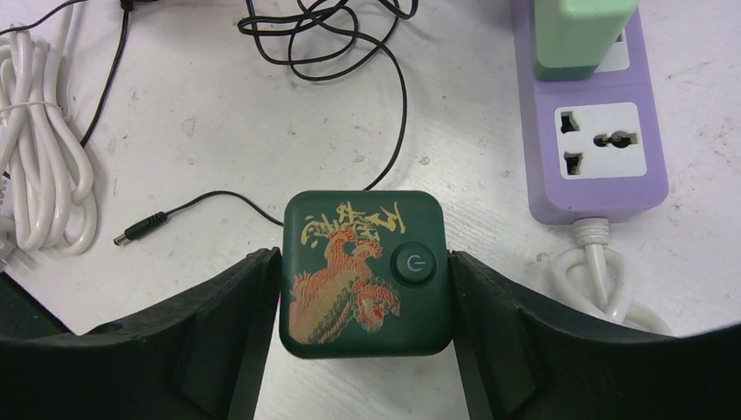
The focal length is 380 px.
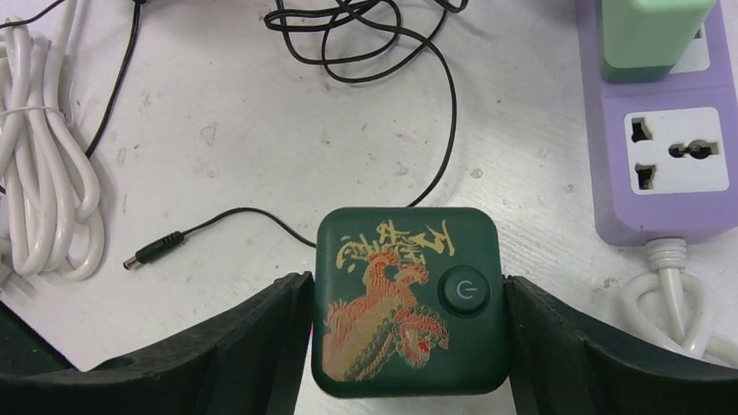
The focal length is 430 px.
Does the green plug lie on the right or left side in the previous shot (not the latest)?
right
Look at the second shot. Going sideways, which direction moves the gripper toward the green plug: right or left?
right
